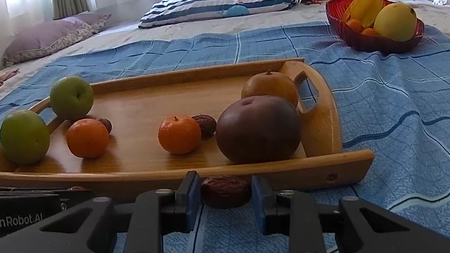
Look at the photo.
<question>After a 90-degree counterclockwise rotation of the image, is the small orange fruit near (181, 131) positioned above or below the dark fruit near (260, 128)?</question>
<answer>Below</answer>
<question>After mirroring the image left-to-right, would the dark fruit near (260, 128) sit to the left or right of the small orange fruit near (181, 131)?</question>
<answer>Left</answer>
